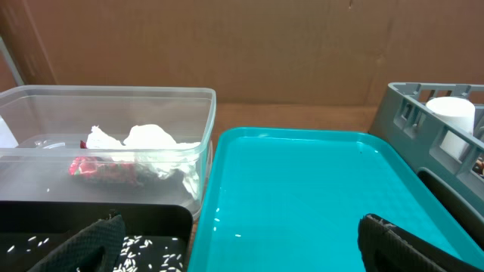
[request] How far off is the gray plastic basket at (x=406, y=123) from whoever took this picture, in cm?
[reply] 39.7 centimeters
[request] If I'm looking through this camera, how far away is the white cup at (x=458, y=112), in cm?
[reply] 34.0 centimeters
